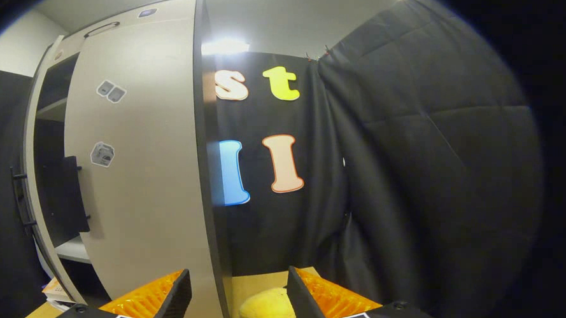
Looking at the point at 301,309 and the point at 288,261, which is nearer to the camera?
the point at 301,309

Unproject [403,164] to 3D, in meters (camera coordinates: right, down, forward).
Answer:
(0.481, 0.004, 0.691)

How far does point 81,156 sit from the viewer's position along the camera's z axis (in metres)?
0.24

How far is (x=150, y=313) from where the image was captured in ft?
0.18

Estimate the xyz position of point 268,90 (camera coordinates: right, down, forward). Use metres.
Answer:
(-0.065, -0.442, 1.086)

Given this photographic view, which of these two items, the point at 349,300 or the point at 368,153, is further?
the point at 368,153

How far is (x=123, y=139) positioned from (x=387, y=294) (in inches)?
43.56

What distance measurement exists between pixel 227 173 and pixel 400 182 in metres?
0.71

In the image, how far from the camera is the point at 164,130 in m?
0.28

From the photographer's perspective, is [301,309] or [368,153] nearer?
[301,309]

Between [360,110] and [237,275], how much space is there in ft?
3.64

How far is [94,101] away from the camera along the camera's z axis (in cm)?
24.6

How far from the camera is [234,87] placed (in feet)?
3.21

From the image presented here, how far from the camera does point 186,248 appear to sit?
0.30 m

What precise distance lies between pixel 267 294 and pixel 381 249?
561 millimetres

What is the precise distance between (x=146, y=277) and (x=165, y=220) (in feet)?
0.55

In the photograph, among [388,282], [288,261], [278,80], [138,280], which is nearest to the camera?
[138,280]

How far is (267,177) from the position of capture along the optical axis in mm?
956

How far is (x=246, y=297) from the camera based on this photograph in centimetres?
59.7

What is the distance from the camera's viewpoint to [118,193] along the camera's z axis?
261 millimetres

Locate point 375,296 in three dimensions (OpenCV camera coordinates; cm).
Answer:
(50.3, 69.5, 67.5)

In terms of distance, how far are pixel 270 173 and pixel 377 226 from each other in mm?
591

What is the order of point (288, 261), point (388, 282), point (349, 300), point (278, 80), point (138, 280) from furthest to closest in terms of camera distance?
point (278, 80)
point (288, 261)
point (388, 282)
point (138, 280)
point (349, 300)
